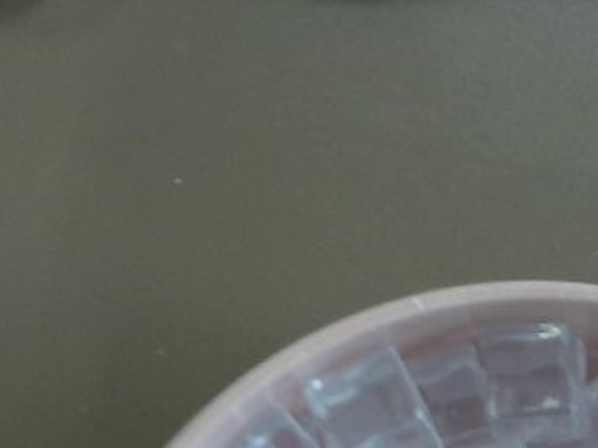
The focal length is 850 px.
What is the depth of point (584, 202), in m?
0.273
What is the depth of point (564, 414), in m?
0.200
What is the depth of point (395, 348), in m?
0.198
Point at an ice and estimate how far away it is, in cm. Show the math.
Position in the image: (370, 414)
Edges: (322, 439), (419, 398)
Apparent size = √((419 − 322)² + (439 − 398)²) = 105 px
Physical size ≈ 2.5 cm
Distance from the camera = focal length × physical size / apparent size = 850 × 2.5 / 105 = 20.2 cm
